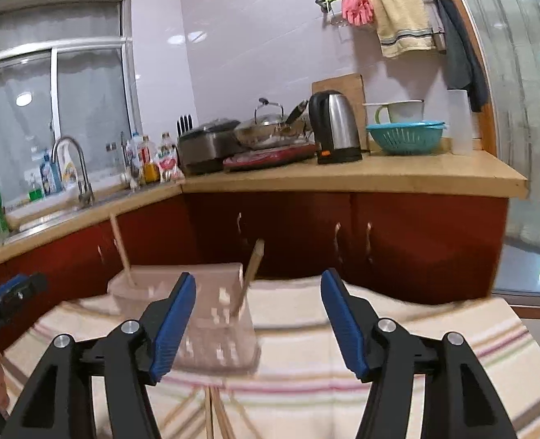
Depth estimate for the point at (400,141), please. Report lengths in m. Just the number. 0.704
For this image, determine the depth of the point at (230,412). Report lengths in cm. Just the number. 23.7
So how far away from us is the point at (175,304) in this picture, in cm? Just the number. 9.1
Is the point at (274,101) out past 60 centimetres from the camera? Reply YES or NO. YES
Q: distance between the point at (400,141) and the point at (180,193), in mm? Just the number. 857
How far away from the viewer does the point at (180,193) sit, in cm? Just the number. 100.0
